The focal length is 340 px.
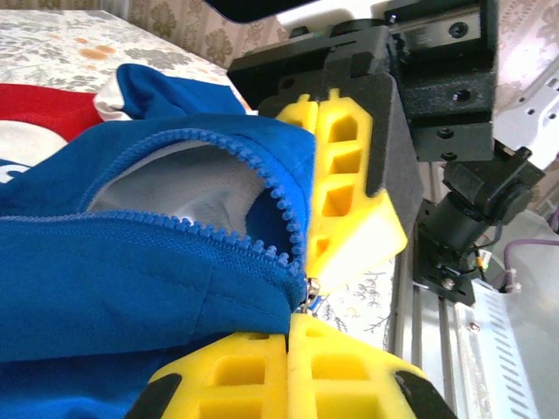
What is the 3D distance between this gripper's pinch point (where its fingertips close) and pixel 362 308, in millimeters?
239

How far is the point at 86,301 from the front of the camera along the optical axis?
0.077m

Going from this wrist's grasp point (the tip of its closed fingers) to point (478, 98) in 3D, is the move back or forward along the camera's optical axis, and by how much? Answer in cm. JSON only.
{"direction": "forward", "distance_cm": 3.0}

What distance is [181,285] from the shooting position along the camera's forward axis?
0.078m

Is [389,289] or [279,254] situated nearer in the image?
[279,254]

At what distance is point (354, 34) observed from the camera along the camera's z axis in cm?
11.9

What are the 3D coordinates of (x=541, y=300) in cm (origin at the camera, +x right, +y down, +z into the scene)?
(32.7, 11.5, 42.5)

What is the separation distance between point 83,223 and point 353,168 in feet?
0.256

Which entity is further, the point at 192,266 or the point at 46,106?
the point at 46,106

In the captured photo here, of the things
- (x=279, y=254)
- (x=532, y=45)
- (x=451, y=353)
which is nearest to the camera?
(x=279, y=254)

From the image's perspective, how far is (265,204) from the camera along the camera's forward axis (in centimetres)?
9.7

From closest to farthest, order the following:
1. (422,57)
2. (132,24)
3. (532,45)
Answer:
(422,57) → (532,45) → (132,24)

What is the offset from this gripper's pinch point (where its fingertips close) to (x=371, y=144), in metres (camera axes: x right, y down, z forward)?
(0.025, -0.054, 0.008)

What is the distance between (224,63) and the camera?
752 millimetres

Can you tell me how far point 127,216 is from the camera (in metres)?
0.080

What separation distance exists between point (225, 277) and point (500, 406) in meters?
0.318

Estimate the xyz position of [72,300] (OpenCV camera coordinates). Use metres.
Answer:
(-0.048, 0.021, 0.078)

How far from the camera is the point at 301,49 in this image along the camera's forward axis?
0.426 feet

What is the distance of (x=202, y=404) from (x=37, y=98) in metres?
0.394

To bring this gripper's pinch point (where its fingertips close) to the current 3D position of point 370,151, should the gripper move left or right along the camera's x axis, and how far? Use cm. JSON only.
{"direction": "right", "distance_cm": 2.4}

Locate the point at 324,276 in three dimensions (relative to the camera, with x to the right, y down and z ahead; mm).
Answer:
(13, 20, 105)

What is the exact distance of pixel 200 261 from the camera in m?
0.079

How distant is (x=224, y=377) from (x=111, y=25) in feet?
2.588

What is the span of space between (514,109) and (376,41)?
31.0cm

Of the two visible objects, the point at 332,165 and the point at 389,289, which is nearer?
the point at 332,165

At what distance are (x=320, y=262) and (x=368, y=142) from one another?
1.53 inches

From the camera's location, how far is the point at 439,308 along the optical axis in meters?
0.355
